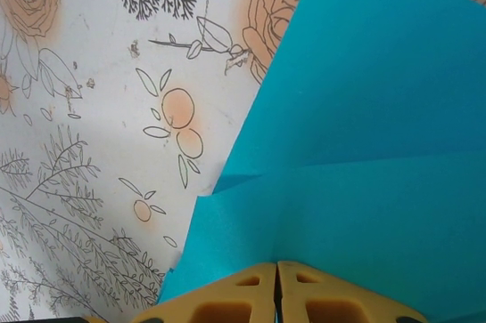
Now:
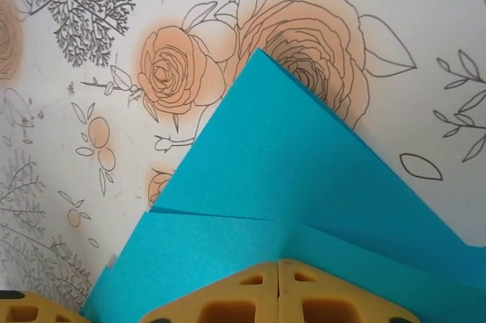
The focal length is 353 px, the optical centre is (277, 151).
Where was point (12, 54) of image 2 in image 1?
[46, 3]
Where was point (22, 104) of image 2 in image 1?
[64, 69]
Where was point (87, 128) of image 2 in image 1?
[160, 102]
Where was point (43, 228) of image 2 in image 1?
[100, 218]
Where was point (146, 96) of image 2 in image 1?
[256, 61]
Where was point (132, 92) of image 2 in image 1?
[233, 54]
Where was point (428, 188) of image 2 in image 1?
out of view
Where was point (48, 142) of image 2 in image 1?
[103, 118]
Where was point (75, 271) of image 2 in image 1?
[145, 270]
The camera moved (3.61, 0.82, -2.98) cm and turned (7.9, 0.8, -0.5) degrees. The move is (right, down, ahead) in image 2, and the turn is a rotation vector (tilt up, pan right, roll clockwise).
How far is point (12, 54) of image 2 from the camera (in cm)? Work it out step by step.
Same point in image 1: (46, 3)
Lens distortion: small
Without the rotation = (46, 3) rotated by (-7.9, -0.8, 0.5) degrees = (51, 54)
Disparity in x = 51 − 12 = 39 px
Pixels from centre = 51 − 277 = -226 px
Depth = (focal length × move right − pixels from centre × move ahead) / disparity = (353 × 3.61 − (-226) × (-2.98)) / 39 = (1274.33 − 673.48) / 39 = 600.85 / 39 = 15.4 cm
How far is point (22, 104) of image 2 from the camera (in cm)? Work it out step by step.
Same point in image 1: (64, 69)
Lens distortion: small
Without the rotation = (64, 69) rotated by (-7.9, -0.8, 0.5) degrees = (63, 117)
Disparity in x = 63 − 22 = 41 px
Pixels from centre = 63 − 277 = -214 px
Depth = (focal length × move right − pixels from centre × move ahead) / disparity = (353 × 3.61 − (-214) × (-2.98)) / 41 = (1274.33 − 637.72) / 41 = 636.61 / 41 = 15.5 cm
